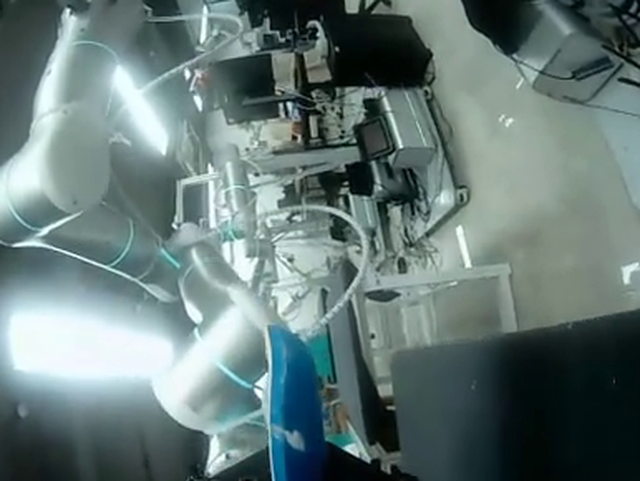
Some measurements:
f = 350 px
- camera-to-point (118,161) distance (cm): 319
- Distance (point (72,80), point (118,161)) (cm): 342
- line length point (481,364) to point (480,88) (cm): 142
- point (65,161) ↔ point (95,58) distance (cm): 17
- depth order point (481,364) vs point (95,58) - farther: point (95,58)
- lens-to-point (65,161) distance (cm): 31
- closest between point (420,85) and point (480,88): point (480,88)
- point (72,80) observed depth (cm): 33
